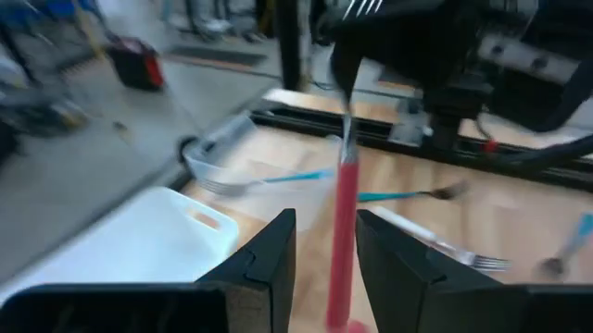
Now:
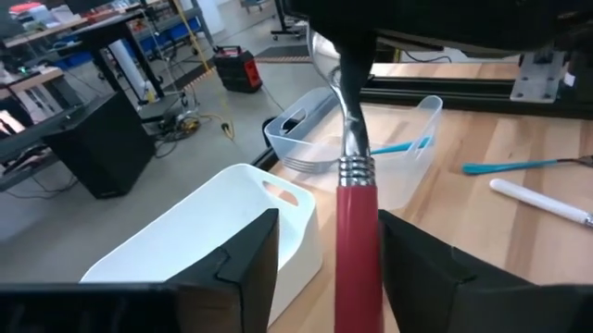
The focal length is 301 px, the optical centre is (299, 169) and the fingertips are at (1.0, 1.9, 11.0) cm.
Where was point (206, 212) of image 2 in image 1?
[125, 238]
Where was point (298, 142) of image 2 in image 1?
[218, 166]
